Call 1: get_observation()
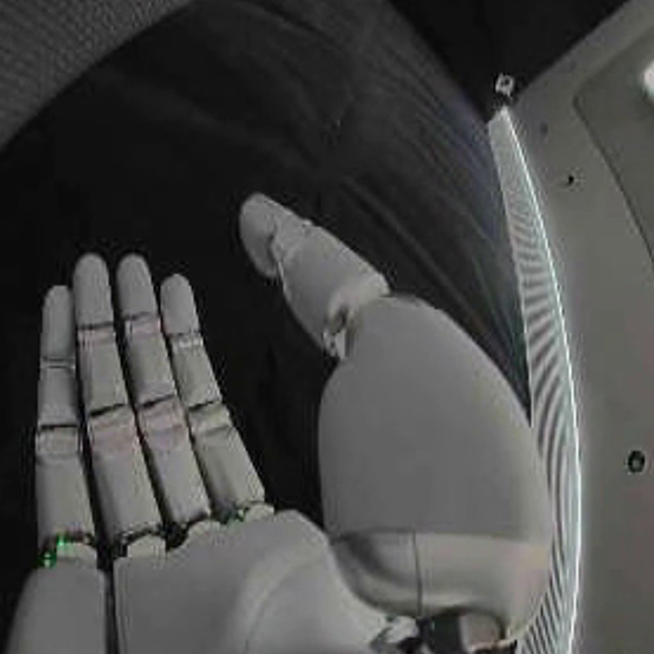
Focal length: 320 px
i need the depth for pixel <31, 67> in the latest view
0.5 feet

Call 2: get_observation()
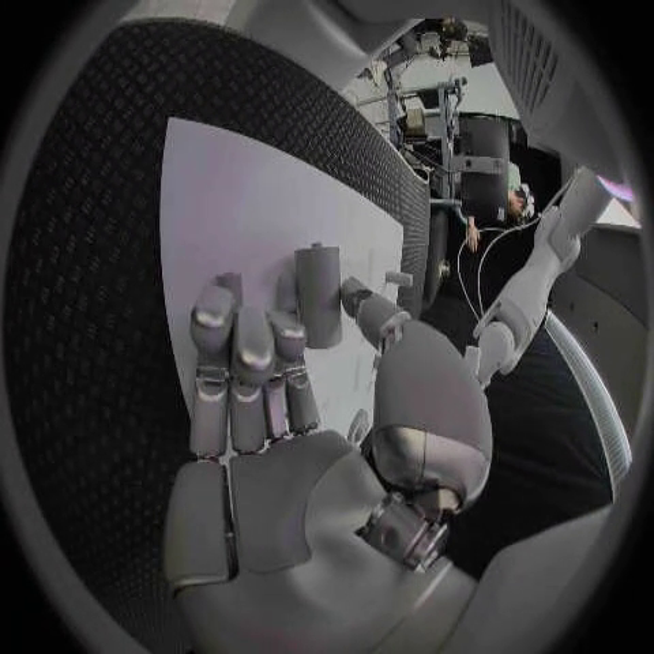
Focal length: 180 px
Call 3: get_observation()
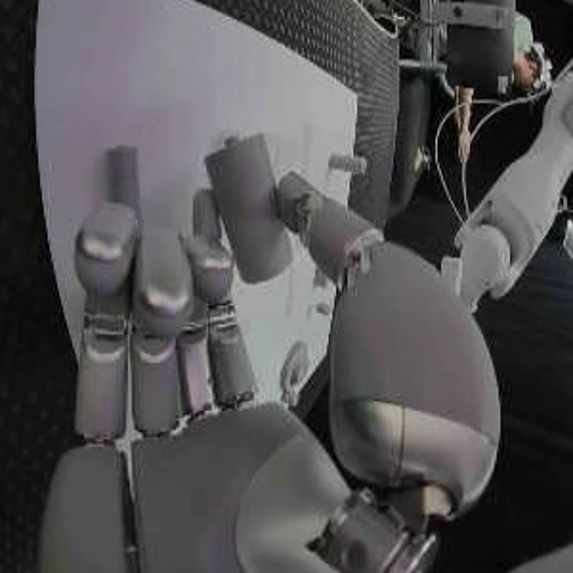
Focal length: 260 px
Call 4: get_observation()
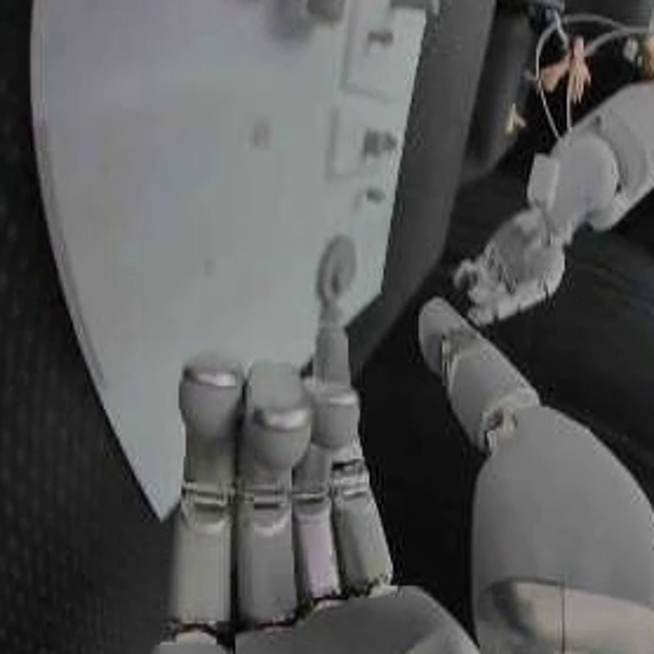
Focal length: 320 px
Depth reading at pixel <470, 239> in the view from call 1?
5.4 feet

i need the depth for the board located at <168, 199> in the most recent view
0.5 feet

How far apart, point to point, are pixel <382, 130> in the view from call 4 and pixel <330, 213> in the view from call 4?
0.3 feet

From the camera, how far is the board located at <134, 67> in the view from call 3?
0.3 feet

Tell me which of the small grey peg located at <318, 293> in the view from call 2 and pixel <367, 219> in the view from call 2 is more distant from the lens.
pixel <367, 219> in the view from call 2

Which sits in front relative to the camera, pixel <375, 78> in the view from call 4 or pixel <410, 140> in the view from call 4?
pixel <375, 78> in the view from call 4

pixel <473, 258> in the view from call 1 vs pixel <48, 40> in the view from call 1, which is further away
pixel <473, 258> in the view from call 1

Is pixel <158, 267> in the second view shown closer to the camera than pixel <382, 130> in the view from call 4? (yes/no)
yes

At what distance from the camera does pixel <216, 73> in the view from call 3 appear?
0.4 feet

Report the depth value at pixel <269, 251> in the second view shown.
0.4 feet

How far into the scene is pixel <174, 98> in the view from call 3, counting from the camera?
0.4 feet

